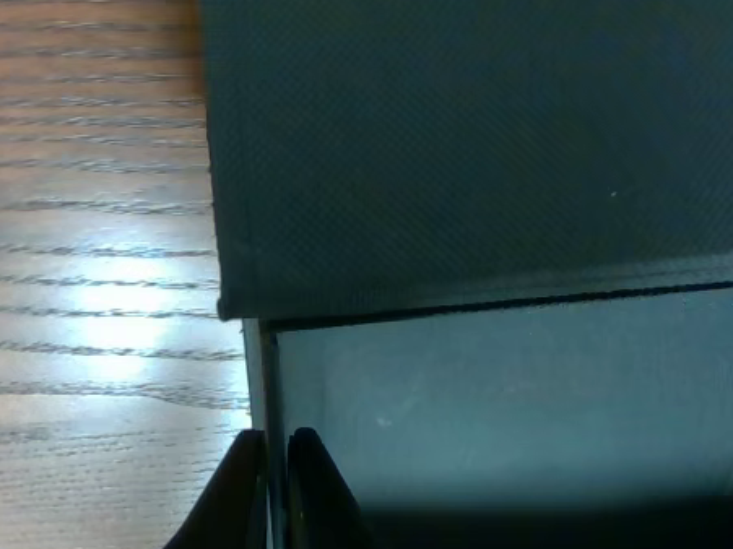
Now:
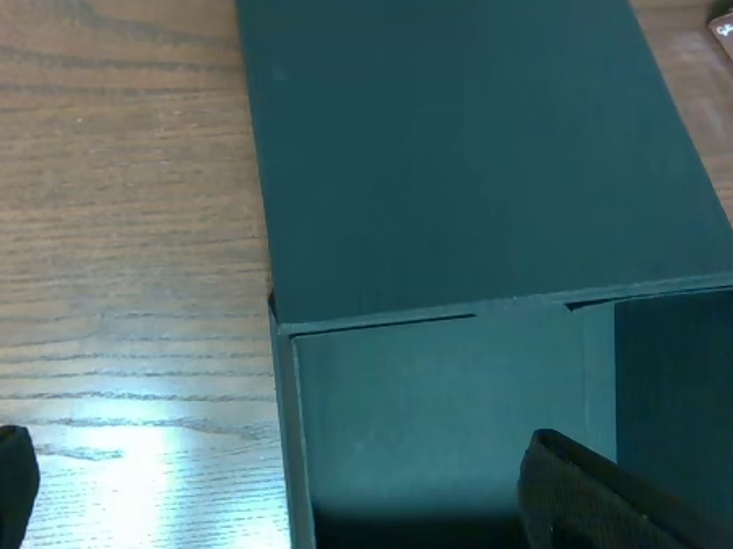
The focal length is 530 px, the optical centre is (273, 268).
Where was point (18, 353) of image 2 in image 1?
out of view
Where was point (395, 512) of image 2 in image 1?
[477, 510]
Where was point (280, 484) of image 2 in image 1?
hidden
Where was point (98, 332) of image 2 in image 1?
out of view
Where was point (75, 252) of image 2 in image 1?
out of view
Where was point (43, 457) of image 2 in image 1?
out of view
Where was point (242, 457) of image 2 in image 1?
hidden
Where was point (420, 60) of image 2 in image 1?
out of view
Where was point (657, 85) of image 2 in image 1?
out of view
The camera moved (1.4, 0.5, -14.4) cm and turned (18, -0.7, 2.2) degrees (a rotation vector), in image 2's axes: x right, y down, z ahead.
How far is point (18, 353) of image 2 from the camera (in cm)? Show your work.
Match in image 1: out of view, so can't triangulate
Estimated depth ≈ 28.1 cm
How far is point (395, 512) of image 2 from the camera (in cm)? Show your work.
Match in image 1: (477, 510)
Lens distortion: small
Without the rotation = (477, 510) rotated by (-18, 0.7, -2.2) degrees = (548, 745)
Parallax in y = 745 − 512 = 233 px
Pixels from centre = 745 − 268 = 477 px
Depth = (focal length × move down − pixels from centre × move ahead) ÷ parallax = (530 × 0.5 − 477 × (-14.4)) ÷ 233 = (265 − (-6868.8)) ÷ 233 = 7133.8 ÷ 233 = 30.6 cm
